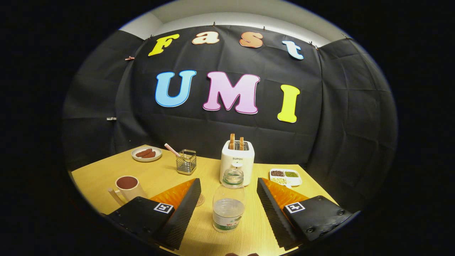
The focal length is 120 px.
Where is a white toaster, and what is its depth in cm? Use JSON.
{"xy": [233, 155], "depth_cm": 37.7}
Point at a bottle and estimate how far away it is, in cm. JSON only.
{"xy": [229, 193], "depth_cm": 14.2}
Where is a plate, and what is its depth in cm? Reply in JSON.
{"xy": [139, 149], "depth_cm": 58.9}
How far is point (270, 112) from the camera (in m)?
0.704
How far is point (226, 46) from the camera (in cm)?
64.7
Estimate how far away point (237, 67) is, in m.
0.671
